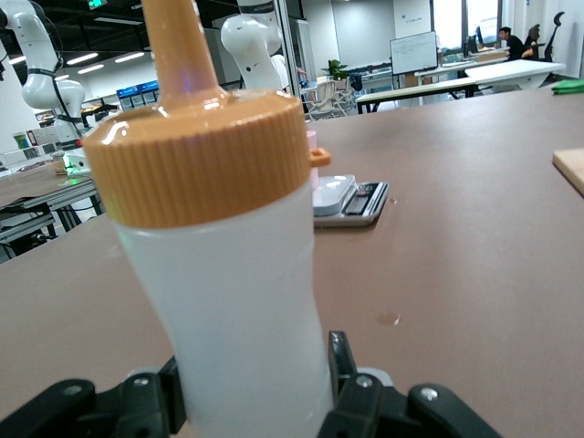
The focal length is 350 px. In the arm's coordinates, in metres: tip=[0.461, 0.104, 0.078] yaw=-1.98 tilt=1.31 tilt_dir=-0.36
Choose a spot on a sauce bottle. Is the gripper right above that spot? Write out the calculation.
Sauce bottle: pixel (229, 275)
Going straight down, the gripper lands: below the picture
Offset right in the picture ≈ 0.007 m
Offset up in the picture ≈ -0.048 m (as if seen from straight overhead; perspective puts the point's pixel above the landing spot)
Picture right, in the arm's axes = (cos(yaw), sin(yaw)) = (cos(-1.98), sin(-1.98)) = (-0.398, -0.917)
Picture up, in the arm's axes = (-sin(yaw), cos(yaw)) = (0.917, -0.398)
Move = offset right × picture right + offset up × picture up = 0.007 × (-0.398, -0.917) + (-0.048) × (0.917, -0.398) = (-0.047, 0.013) m
Target = tip + move = (0.461, 0.104) + (-0.047, 0.013) = (0.414, 0.117) m
Length of the move = √((-0.047)² + 0.013²) = 0.049 m
Lined up (within 0.02 m)? 0.049 ≥ 0.02, so no
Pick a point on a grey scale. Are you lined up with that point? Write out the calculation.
Grey scale: pixel (351, 200)
Going straight down, the gripper lands: below the picture
Offset right in the picture ≈ 0.090 m
Offset up in the picture ≈ 0.375 m
Picture right, in the arm's axes = (cos(yaw), sin(yaw)) = (cos(-1.98), sin(-1.98)) = (-0.398, -0.917)
Picture up, in the arm's axes = (-sin(yaw), cos(yaw)) = (0.917, -0.398)
Move = offset right × picture right + offset up × picture up = 0.090 × (-0.398, -0.917) + 0.375 × (0.917, -0.398) = (0.308, -0.232) m
Target = tip + move = (0.461, 0.104) + (0.308, -0.232) = (0.769, -0.128) m
Length of the move = √(0.308² + (-0.232)²) = 0.386 m
Lined up (within 0.02 m)? 0.386 ≥ 0.02, so no
